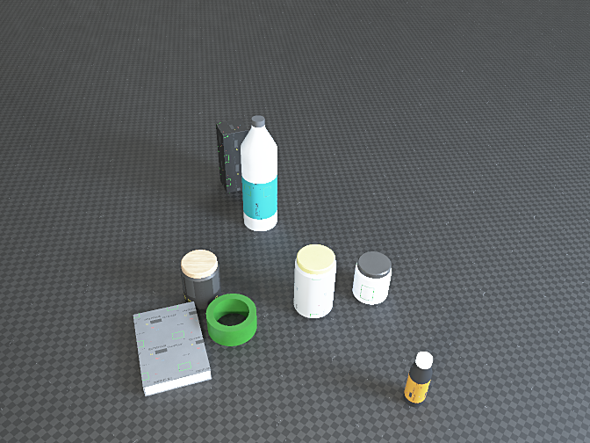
Does the bottle at (418, 380) appear closer to the camera than the box at (230, 153) in this picture?
A: Yes
B: No
A
How far from the surface at (189, 361) is the bottle at (418, 380)?
A: 0.9 m
B: 0.2 m
C: 1.8 m
D: 0.5 m
D
Roughly how far is the jar at (371, 278) from the box at (230, 153) in the actual scene?
A: 0.5 m
B: 0.3 m
C: 1.1 m
A
